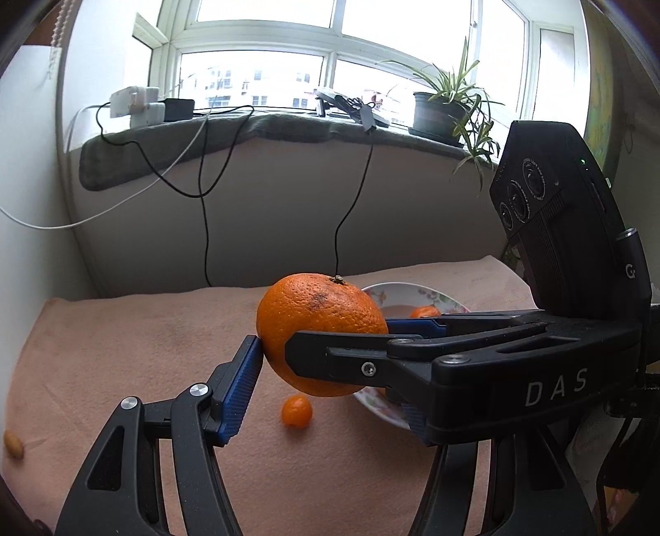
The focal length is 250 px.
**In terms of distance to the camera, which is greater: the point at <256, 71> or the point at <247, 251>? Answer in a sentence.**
The point at <256, 71> lies farther out.

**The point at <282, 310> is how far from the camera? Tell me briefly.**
0.113 meters from the camera.

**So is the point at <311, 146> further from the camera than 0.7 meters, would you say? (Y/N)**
N.

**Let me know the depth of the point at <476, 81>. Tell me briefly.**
About 1.050 meters.

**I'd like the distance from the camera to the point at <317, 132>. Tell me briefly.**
Somewhere near 0.354 meters.

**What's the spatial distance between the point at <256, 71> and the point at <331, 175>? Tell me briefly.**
roughly 0.907 meters

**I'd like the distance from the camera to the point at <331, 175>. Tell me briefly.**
Looks like 0.401 meters.

